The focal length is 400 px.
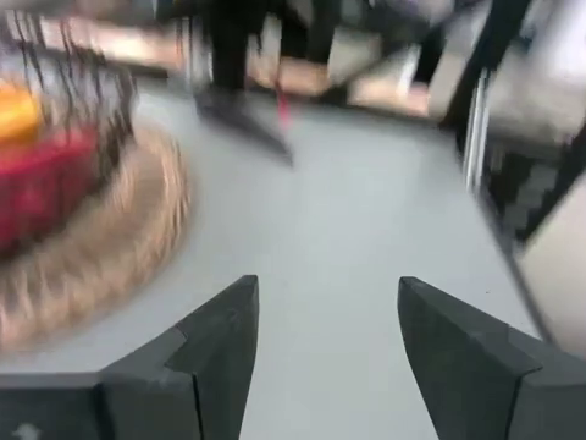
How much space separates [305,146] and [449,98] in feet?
0.77

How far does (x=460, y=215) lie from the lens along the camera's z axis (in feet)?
1.59

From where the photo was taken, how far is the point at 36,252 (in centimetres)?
33.2

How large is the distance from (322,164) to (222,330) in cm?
45.7

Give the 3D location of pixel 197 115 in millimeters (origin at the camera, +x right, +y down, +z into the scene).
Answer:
(-134, -145, 552)

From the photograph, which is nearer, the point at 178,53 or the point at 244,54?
the point at 244,54

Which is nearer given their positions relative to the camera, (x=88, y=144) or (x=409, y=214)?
(x=88, y=144)

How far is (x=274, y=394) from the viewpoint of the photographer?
0.28m

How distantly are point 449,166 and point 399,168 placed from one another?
85 millimetres

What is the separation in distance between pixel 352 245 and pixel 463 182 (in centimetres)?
23.0

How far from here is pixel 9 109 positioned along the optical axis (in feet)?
1.24

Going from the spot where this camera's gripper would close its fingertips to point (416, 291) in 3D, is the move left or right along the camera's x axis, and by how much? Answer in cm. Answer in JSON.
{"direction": "right", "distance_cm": 1.9}

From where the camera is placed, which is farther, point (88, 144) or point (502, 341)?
point (88, 144)

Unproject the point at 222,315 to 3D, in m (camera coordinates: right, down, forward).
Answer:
(-0.014, 0.019, 0.079)

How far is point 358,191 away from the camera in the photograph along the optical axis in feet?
1.59

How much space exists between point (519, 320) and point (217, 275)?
0.29 meters

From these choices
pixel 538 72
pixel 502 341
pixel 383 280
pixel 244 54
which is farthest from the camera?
pixel 538 72

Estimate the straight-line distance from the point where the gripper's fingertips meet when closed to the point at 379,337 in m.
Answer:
0.25

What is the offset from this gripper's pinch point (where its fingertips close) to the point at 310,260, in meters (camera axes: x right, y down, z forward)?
(0.007, 0.020, 0.278)

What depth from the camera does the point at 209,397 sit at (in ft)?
0.21

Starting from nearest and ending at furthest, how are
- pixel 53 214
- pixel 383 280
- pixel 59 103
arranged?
pixel 53 214 < pixel 383 280 < pixel 59 103

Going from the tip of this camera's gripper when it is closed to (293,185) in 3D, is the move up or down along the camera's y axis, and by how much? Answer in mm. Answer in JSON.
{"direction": "up", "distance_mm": 62}

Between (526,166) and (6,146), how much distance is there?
0.69 metres

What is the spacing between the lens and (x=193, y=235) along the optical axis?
38.6 cm

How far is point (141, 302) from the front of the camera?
0.32 meters

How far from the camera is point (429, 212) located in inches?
18.95

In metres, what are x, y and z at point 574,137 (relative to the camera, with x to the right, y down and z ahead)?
(0.473, -0.139, 0.658)
